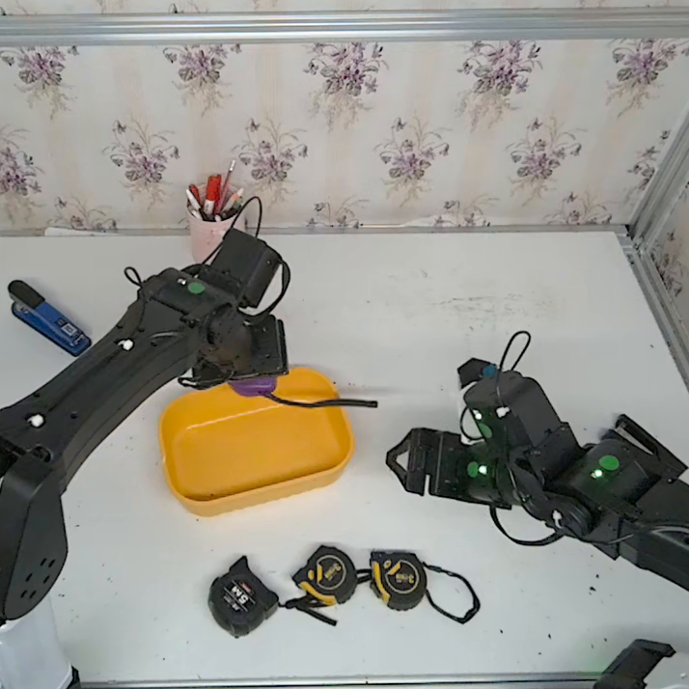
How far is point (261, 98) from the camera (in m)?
1.08
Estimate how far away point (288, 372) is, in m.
0.80
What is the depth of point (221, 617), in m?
0.80
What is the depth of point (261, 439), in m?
0.97
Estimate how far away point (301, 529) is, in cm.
90.0
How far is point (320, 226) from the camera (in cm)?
126.5
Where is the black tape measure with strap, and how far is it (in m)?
(240, 602), 0.800 m
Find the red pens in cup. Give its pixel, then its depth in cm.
(216, 203), 114.0 cm
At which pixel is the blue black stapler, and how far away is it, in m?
(29, 306), 1.068 m
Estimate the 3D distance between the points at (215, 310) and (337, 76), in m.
0.58
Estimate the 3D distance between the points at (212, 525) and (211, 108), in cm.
61.3
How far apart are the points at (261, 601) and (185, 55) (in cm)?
74.6
